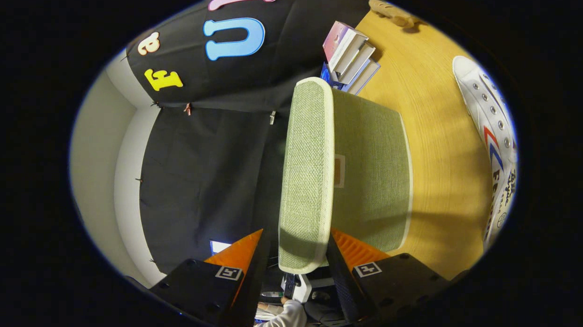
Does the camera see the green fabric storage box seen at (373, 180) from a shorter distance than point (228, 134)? Yes.
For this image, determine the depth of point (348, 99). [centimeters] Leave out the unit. 20.3
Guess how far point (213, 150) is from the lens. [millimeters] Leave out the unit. 927
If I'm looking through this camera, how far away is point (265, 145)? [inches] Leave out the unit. 39.1
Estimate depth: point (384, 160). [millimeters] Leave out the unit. 198
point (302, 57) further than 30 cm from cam Yes.
